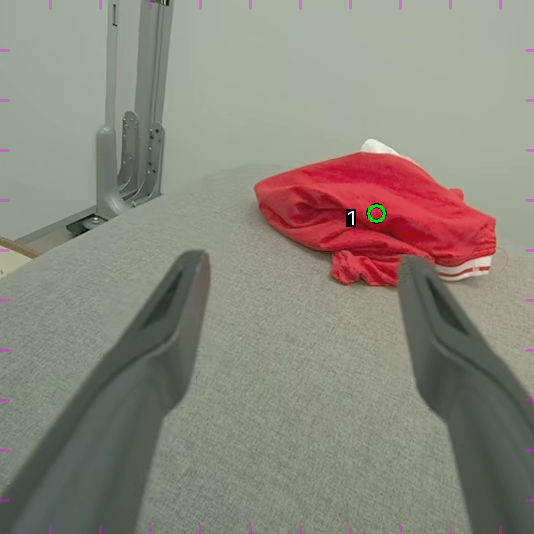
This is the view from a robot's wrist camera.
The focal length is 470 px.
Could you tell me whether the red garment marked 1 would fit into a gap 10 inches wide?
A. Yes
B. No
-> A
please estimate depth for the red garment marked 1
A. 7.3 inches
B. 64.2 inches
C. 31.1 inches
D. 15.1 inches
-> D
